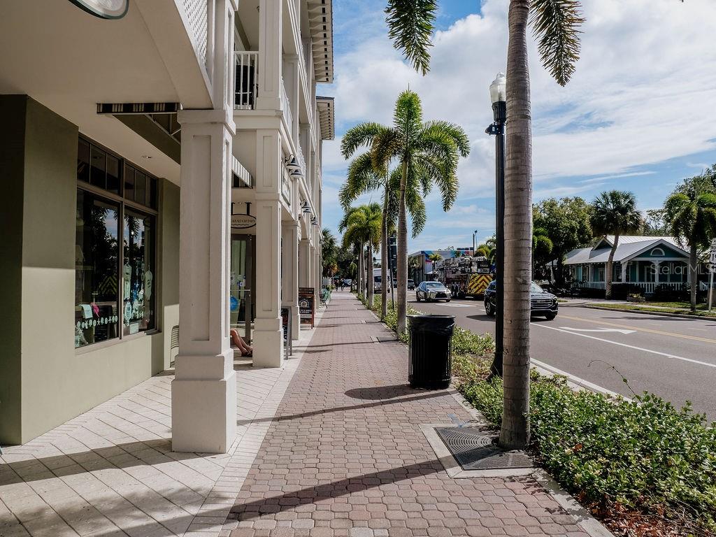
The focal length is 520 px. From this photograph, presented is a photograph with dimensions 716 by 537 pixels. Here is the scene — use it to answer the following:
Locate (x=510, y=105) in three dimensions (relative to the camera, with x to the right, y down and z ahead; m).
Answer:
(1.61, -1.72, 5.53)

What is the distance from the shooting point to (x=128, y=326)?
808 cm

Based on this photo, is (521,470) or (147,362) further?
(147,362)

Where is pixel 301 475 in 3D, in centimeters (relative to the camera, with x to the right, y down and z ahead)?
(-50, 181, 459)

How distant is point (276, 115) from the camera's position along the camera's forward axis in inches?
404

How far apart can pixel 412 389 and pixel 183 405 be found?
4.07 m

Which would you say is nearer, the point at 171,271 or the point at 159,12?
the point at 159,12

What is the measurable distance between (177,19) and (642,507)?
506cm

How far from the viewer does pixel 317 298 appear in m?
28.8

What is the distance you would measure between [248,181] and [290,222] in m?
5.15

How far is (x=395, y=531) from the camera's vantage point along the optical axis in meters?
3.58

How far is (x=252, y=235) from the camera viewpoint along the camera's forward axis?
14492 millimetres

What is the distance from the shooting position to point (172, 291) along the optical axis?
31.7 ft

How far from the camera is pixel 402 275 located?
15781 mm

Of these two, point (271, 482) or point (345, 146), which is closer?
point (271, 482)

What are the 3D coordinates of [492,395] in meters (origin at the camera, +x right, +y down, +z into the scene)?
(1.76, 1.66, 6.88)

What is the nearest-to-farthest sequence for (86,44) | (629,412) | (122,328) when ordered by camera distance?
1. (86,44)
2. (629,412)
3. (122,328)

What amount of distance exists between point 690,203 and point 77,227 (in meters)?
30.4

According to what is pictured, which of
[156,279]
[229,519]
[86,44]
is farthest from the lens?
[156,279]

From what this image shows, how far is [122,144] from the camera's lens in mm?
7184

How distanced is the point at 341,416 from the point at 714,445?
3.89 m

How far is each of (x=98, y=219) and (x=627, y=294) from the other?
41039 mm

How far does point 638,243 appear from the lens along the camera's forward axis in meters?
45.9
